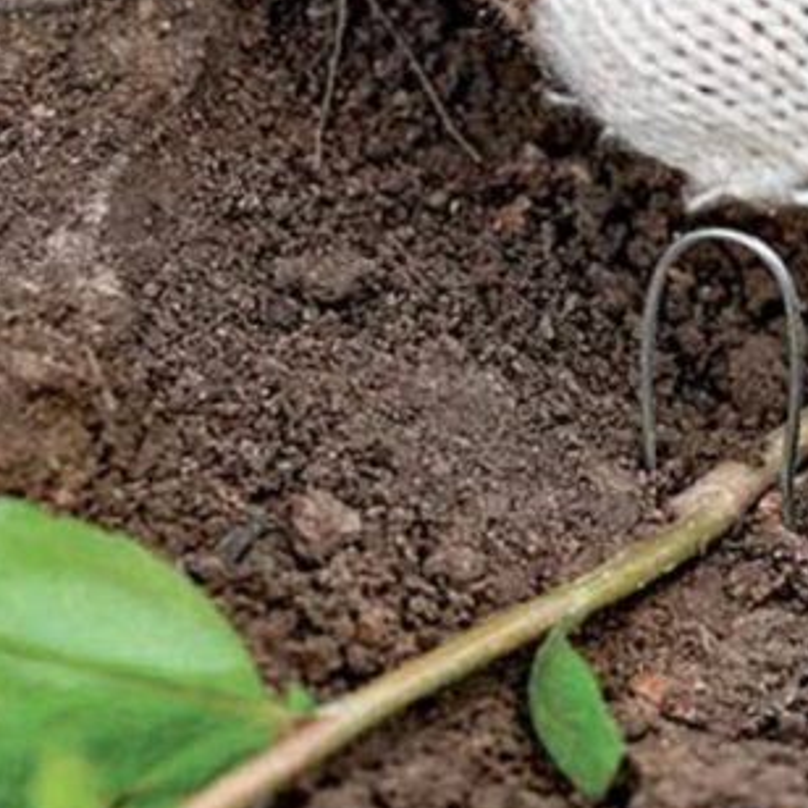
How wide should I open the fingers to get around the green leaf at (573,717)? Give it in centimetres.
1.1 cm
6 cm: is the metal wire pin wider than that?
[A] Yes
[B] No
B
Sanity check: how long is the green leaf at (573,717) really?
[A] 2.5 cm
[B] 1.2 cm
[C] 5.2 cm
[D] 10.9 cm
A
